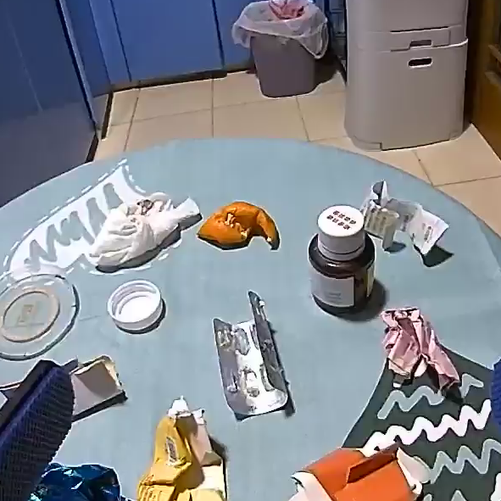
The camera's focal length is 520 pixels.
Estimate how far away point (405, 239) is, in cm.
40.9
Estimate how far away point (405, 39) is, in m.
1.308
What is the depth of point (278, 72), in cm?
176.5
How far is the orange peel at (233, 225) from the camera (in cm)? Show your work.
Actual span ≈ 6.1 cm
Edges: (200, 226), (275, 224)
Apparent span = √((275 - 200)² + (226 - 224)²) = 75 px
Depth = focal length · actual span / apparent span = 520 · 6.1 / 75 = 42.3 cm
